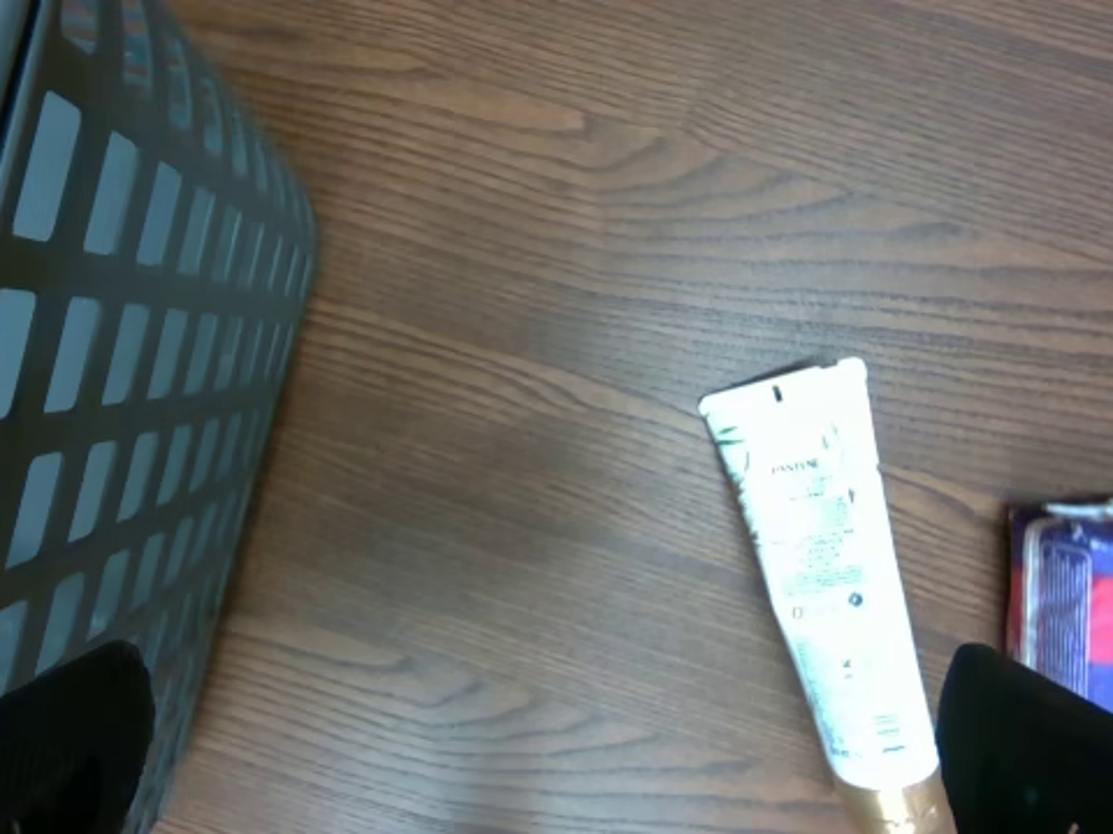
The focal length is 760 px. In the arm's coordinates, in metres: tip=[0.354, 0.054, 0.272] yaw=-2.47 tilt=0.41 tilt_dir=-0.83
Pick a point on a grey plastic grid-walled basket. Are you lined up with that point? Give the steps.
Grey plastic grid-walled basket: at (52, 506)
Where the gripper would land: (546, 464)
Error right in the picture ≈ -0.113 m
Error up in the picture ≈ 0.008 m (measured in the arm's xy plane; from this camera angle, the point appears below the landing spot)
Picture right, in the arm's axes = (cos(yaw), sin(yaw)) = (cos(-2.47), sin(-2.47)) = (-0.783, -0.622)
Picture up, in the arm's axes = (-sin(yaw), cos(yaw)) = (0.622, -0.783)
Move = error right * picture right + error up * picture up = -0.113 * (-0.783, -0.622) + 0.008 * (0.622, -0.783) = (0.093, 0.064) m
Target = tip + move = (0.354, 0.054) + (0.093, 0.064) = (0.447, 0.118) m
Length of the move = sqrt(0.093^2 + 0.064^2) = 0.113 m
Lined up (within 0.02 m)? 0.113 >= 0.02, so no
